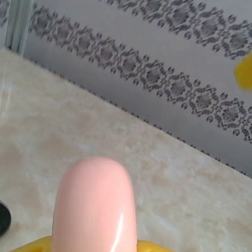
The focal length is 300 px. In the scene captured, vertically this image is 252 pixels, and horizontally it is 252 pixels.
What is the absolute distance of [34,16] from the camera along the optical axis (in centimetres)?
72.4

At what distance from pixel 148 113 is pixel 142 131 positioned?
0.11 m

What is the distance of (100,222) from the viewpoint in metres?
0.06

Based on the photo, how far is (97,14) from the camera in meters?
0.67

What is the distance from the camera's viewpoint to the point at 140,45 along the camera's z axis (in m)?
0.66

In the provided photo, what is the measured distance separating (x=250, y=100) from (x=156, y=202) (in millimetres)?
316

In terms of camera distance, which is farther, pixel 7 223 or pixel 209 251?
pixel 209 251

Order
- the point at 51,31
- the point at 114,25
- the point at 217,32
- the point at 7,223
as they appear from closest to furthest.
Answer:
the point at 7,223 → the point at 217,32 → the point at 114,25 → the point at 51,31

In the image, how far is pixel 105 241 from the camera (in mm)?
61

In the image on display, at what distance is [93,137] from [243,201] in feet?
0.90

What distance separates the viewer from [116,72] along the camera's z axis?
0.70 m

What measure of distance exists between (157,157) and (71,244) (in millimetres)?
483

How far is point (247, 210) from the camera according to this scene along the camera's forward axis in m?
0.51

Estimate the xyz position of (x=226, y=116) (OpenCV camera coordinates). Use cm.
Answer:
(20.6, -1.9, 64.8)

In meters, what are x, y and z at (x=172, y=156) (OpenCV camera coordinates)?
(0.083, 0.056, 0.561)

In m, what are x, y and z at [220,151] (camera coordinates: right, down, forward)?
(0.203, 0.055, 0.679)

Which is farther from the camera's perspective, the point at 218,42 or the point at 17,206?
the point at 218,42

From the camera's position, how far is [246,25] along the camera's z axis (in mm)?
581

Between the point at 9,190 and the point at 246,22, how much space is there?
1.638 ft

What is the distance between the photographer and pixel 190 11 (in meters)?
0.61

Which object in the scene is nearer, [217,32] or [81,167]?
[81,167]

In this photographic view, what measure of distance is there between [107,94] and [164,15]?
214 millimetres

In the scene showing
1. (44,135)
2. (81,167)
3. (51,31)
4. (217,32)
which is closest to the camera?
(81,167)
